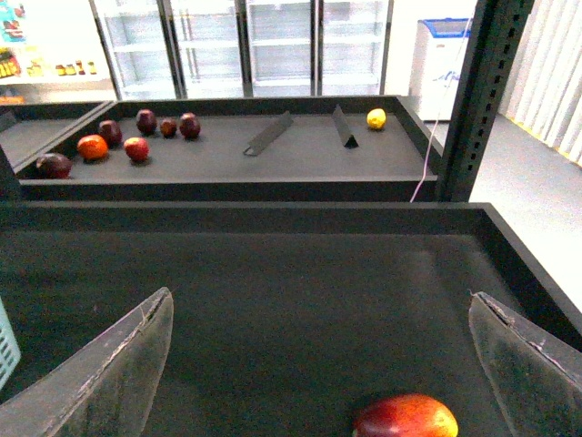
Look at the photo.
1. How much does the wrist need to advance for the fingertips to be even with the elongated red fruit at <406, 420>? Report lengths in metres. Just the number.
0.164
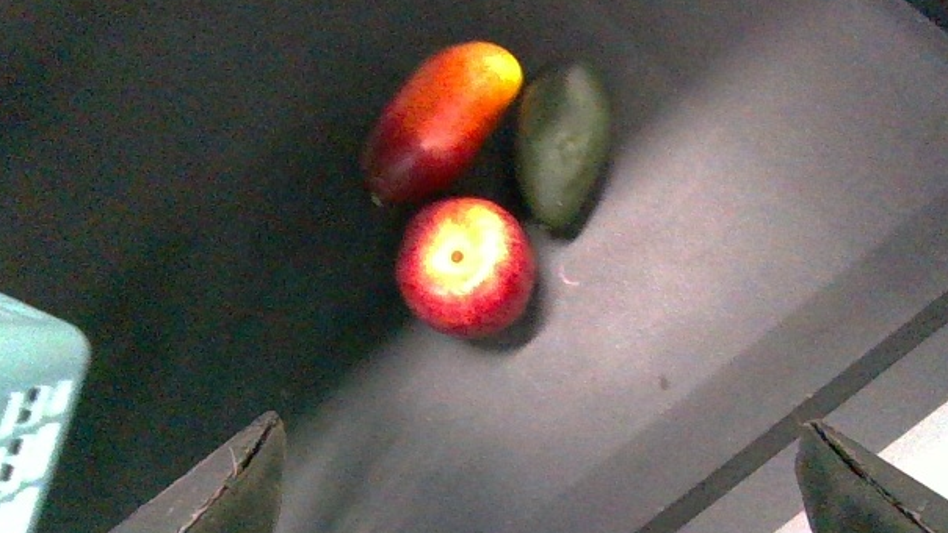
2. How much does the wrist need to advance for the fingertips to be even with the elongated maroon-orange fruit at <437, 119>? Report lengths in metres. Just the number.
0.300
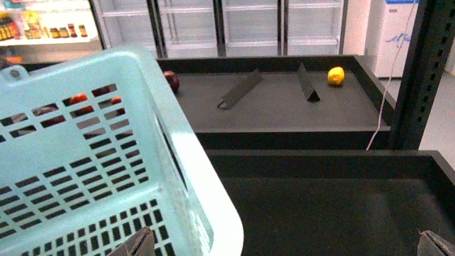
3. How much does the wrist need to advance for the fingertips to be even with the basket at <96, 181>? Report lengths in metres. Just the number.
0.258
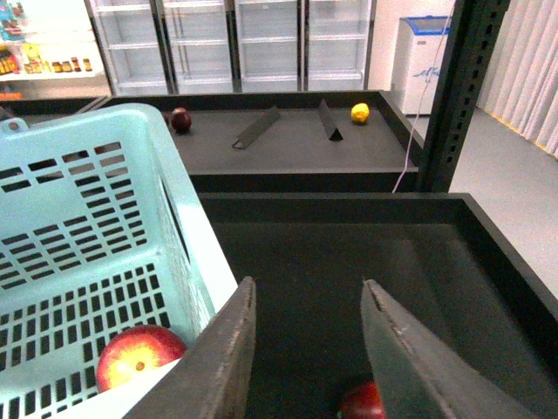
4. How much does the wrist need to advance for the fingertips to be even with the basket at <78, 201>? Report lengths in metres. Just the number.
0.245
